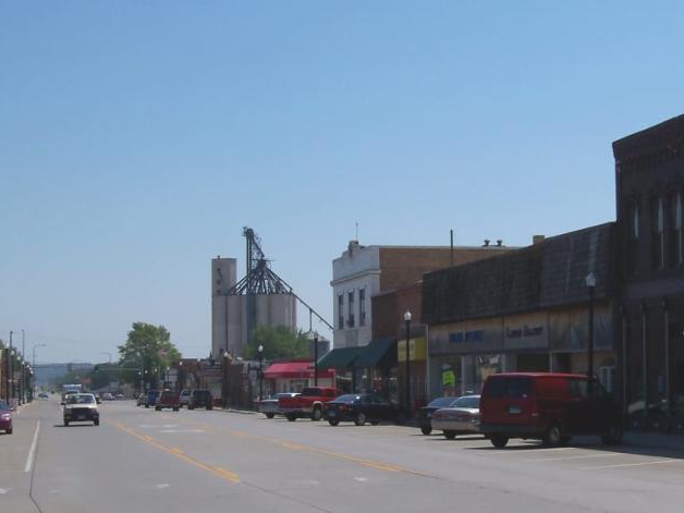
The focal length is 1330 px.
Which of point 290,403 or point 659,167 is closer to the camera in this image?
point 659,167

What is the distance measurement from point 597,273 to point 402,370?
2636 centimetres

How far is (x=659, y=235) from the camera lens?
4282 centimetres

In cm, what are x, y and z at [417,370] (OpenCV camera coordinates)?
(394, 596, 6910)

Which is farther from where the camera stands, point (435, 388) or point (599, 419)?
point (435, 388)

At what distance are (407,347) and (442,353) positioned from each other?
7.58 m

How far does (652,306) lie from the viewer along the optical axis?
42.6m

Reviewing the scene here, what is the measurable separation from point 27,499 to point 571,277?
30.1m

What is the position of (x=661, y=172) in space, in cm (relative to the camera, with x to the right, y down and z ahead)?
(1028, -270, 4248)

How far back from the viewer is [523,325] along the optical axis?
5363 cm

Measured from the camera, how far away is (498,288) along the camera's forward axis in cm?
5618

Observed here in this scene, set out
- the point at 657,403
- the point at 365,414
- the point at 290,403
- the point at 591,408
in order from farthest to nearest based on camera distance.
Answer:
the point at 290,403 → the point at 365,414 → the point at 657,403 → the point at 591,408

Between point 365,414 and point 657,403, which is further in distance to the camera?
point 365,414

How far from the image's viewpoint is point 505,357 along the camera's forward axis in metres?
55.6

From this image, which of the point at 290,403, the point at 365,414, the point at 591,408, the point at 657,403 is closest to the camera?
the point at 591,408

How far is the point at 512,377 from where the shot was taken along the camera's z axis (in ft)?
116

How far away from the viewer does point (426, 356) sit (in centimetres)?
6741

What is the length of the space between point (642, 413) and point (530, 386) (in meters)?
9.46

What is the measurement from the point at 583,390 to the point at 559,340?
45.2ft

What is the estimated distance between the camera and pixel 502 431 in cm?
3521

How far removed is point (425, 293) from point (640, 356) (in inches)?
926

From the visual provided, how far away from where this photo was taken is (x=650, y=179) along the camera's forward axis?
43235 mm

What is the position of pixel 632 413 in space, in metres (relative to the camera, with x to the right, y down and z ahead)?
(9.61, 5.19, 43.75)
